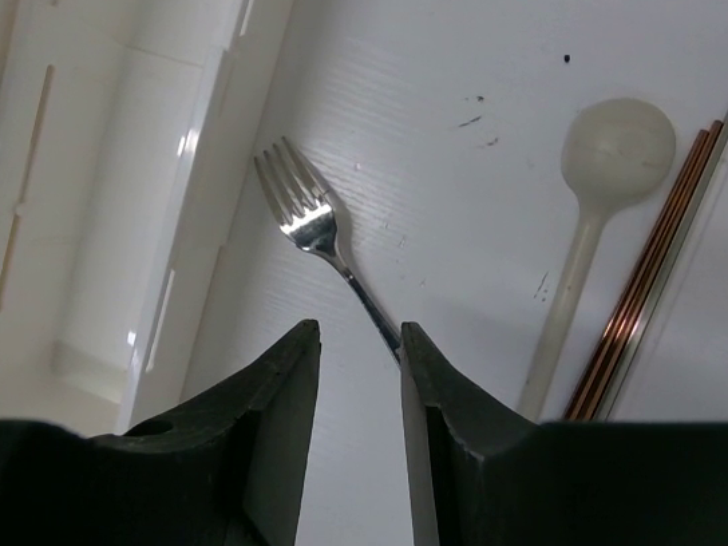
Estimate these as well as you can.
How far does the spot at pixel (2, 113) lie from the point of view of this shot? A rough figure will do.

229 mm.

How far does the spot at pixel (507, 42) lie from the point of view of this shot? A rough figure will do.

243 mm.

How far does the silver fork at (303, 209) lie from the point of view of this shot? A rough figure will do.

260 mm.

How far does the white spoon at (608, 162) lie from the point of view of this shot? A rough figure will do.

221 mm.

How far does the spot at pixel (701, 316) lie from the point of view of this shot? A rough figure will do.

236 mm.

